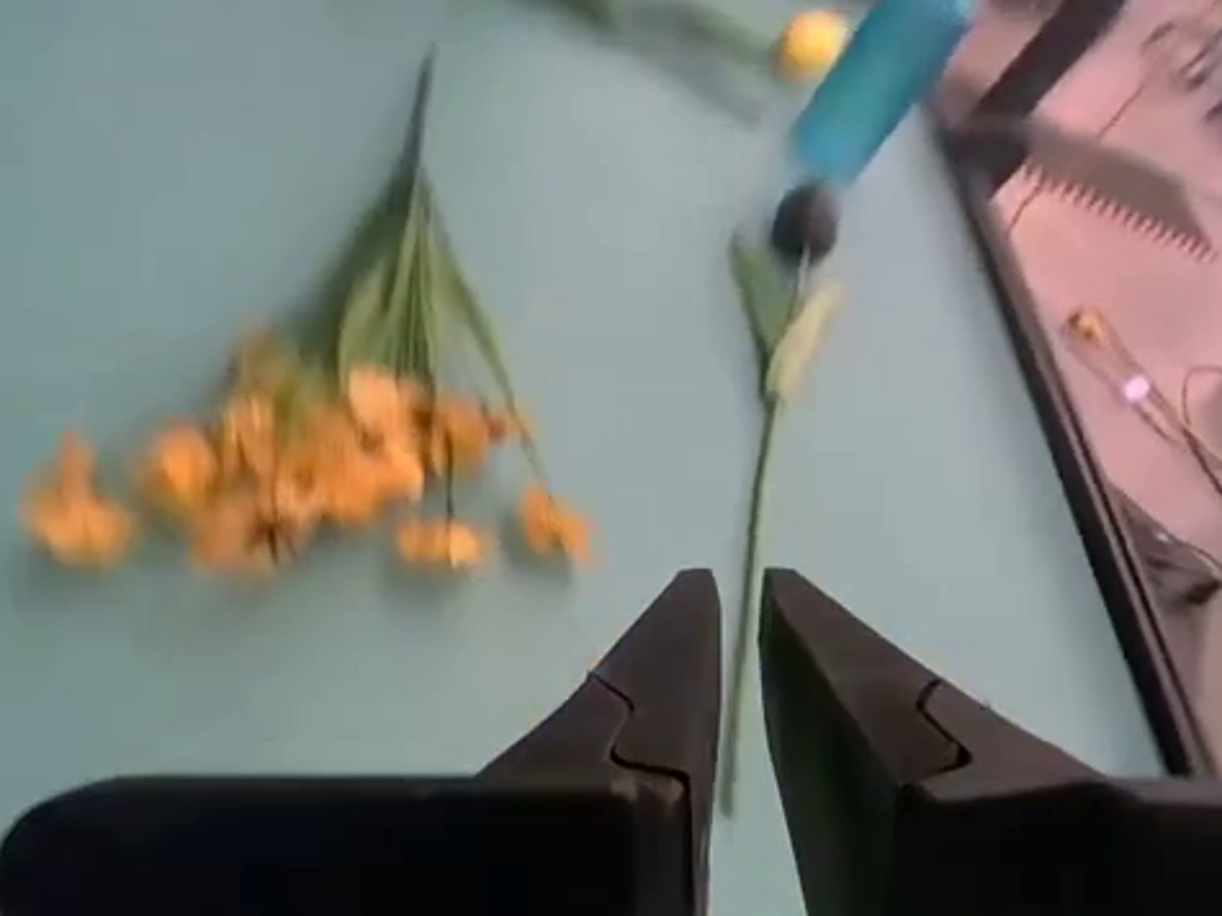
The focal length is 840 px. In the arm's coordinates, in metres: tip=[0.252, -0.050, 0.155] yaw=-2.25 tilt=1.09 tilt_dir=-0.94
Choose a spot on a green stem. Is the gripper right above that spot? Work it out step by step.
Green stem: at (767, 425)
Going straight down, the gripper lands at: (444, 868)
Error right in the picture ≈ 0.113 m
Error up in the picture ≈ 0.194 m
Picture right, in the arm's axes = (cos(yaw), sin(yaw)) = (cos(-2.25), sin(-2.25)) = (-0.628, -0.778)
Picture up, in the arm's axes = (-sin(yaw), cos(yaw)) = (0.778, -0.628)
Move = error right × picture right + error up × picture up = 0.113 × (-0.628, -0.778) + 0.194 × (0.778, -0.628) = (0.080, -0.210) m
Goal = tip + move = (0.252, -0.050) + (0.080, -0.210) = (0.332, -0.260) m
Length of the move = √(0.080² + (-0.210)²) = 0.225 m
Lined up (within 0.02 m)? 0.225 ≥ 0.02, so no
